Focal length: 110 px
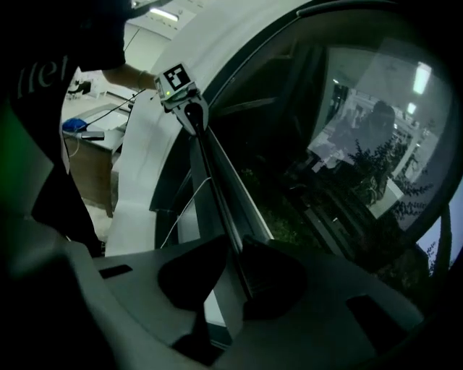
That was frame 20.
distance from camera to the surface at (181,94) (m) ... 0.24
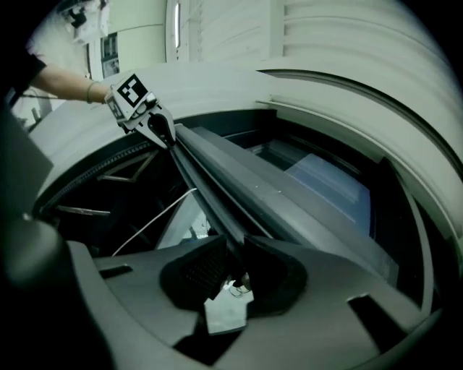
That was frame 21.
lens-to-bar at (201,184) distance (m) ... 0.15
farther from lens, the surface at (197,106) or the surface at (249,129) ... surface at (249,129)
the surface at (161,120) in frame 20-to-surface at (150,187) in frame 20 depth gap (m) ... 0.20
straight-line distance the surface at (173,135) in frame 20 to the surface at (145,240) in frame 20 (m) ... 0.64
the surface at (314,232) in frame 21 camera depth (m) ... 0.09
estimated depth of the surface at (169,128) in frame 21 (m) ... 0.25
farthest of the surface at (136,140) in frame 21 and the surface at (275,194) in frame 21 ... surface at (136,140) in frame 21
